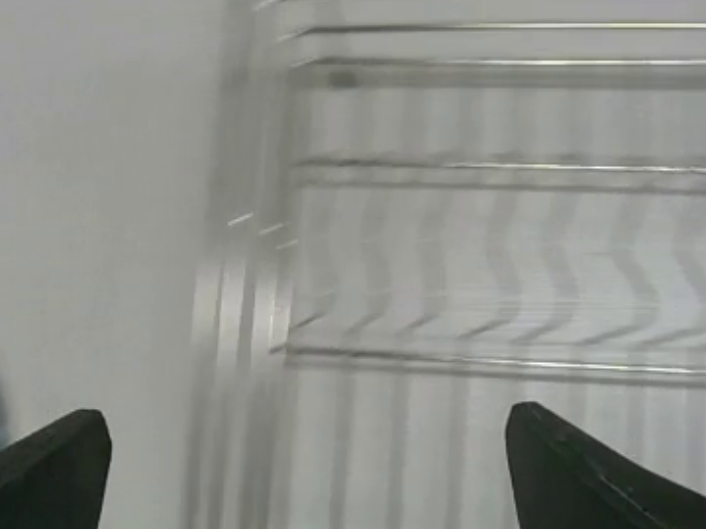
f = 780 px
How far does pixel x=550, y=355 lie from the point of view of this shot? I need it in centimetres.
The depth is 42.8 centimetres.
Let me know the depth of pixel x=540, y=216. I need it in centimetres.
About 44.6 centimetres.
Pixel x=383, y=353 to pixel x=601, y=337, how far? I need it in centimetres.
12.0 centimetres
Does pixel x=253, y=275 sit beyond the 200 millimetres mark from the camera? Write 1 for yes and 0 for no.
1
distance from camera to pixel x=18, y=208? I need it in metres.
Somewhere near 0.485 metres.
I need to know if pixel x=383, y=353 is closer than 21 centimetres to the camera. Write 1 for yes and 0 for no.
0
